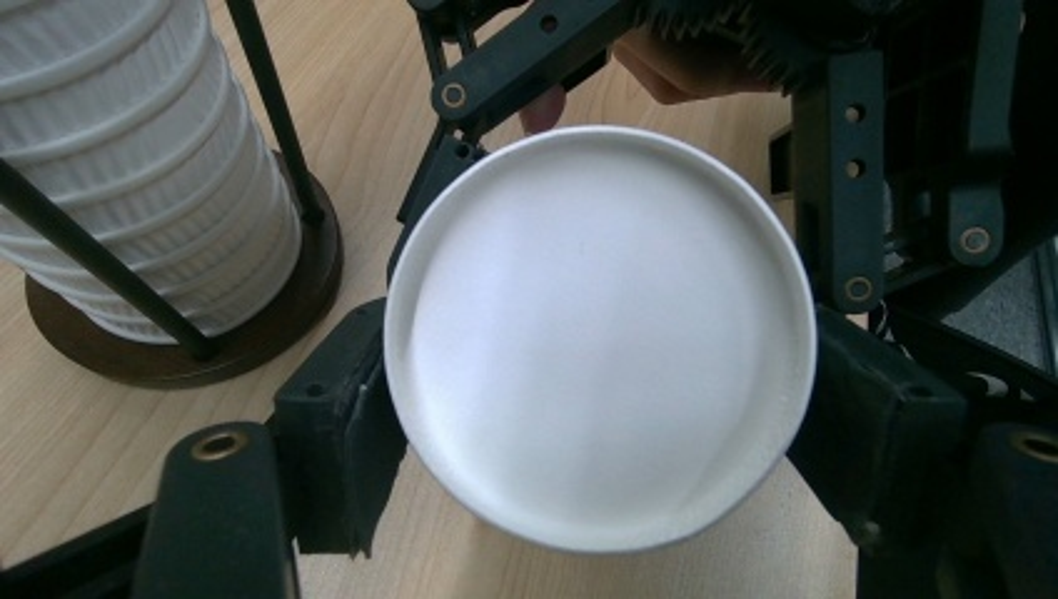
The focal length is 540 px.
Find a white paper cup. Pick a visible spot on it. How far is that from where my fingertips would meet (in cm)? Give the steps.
Where the fingertips would meet: pixel (575, 335), depth ≈ 11.4 cm
White paper cup: pixel (600, 320), depth ≈ 7.5 cm
Forward = object depth - fingertip depth = 7.5 - 11.4 = -3.9 cm
Right of the fingertips ≈ 0.0 cm
Down from the fingertips ≈ -0.5 cm
Straight-line distance = √(forward² + right² + down²) = √((-3.9)² + 0.0² + (-0.5)²) = 3.9 cm
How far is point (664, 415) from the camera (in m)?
0.074
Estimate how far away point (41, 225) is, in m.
0.115
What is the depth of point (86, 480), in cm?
17.3
